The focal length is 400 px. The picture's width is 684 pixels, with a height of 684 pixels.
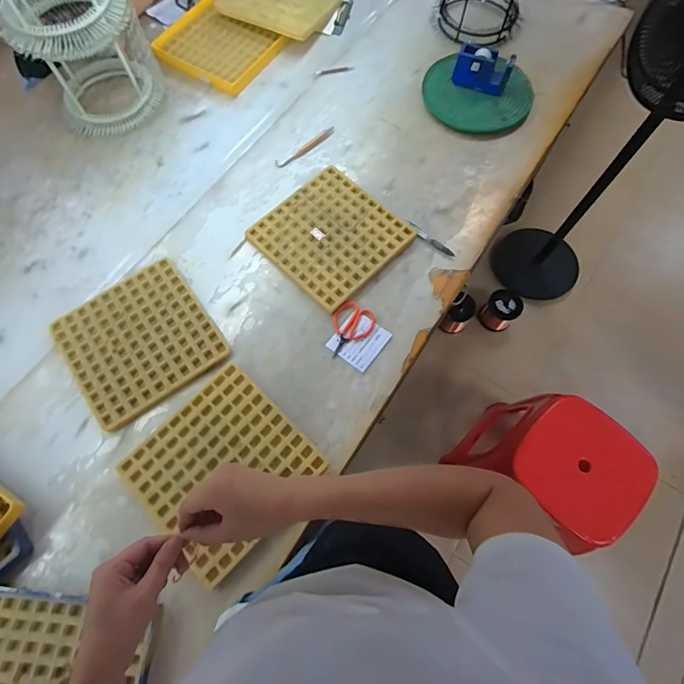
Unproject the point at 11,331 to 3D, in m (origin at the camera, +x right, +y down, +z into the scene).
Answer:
(-0.649, -0.021, 0.782)

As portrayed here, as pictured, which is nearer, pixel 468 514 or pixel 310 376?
pixel 468 514

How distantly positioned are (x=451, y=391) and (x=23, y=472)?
1.305m

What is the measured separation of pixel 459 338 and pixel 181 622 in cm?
127.6

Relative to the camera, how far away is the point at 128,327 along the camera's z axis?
0.763m

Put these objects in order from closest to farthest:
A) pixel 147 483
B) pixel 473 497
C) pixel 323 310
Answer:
pixel 473 497
pixel 147 483
pixel 323 310

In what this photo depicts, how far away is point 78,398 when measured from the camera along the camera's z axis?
0.728 metres

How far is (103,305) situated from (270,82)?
693mm

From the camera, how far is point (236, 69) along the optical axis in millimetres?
1026

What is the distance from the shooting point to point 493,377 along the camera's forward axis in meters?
1.537

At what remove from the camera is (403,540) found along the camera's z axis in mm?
550

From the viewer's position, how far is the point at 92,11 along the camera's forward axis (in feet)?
2.548

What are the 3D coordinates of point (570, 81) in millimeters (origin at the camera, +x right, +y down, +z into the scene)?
(567, -648, 989)

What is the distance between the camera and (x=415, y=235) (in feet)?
2.754

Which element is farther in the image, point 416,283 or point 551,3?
point 551,3

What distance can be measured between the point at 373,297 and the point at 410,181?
0.987 feet

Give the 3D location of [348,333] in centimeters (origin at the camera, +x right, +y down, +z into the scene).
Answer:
(1.2, -1.6, 76.8)

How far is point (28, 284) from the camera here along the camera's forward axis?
2.702 feet

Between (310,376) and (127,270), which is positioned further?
(127,270)

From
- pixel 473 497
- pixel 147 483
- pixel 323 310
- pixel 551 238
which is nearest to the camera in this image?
pixel 473 497

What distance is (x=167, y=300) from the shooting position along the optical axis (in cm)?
78.3

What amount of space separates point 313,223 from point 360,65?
506 millimetres

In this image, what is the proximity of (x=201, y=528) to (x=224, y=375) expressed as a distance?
360mm
